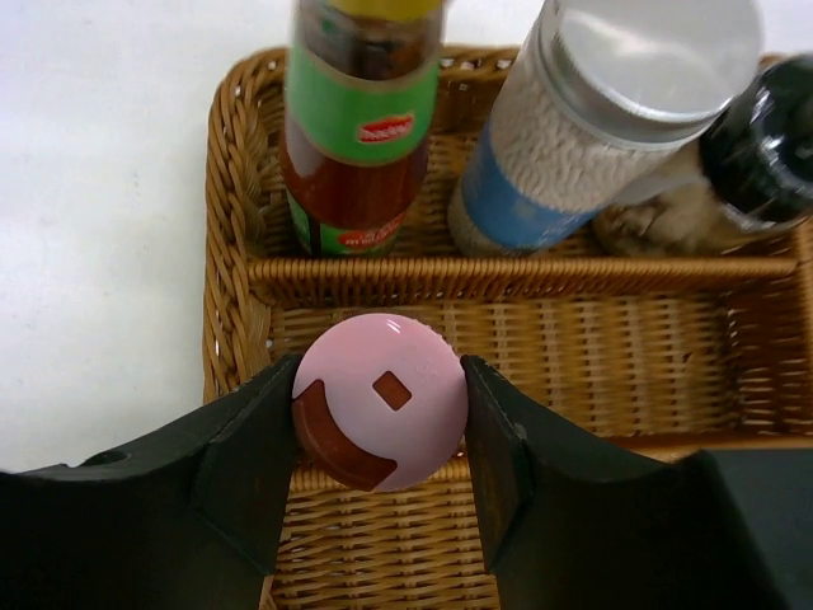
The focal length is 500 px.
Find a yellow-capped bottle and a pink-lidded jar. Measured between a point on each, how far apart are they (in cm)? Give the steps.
Yellow-capped bottle: at (362, 128), depth ≈ 13.0 cm
Pink-lidded jar: at (381, 403), depth ≈ 12.3 cm
Gap in the image plane ≈ 7.1 cm
Depth gap = 13.0 - 12.3 = 0.7 cm
Distance = √(gap in the image plane² + depth gap²) = √(7.1² + 0.7²) = 7.1 cm
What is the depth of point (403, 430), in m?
0.124
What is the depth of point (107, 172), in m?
0.267
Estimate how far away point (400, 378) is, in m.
0.124
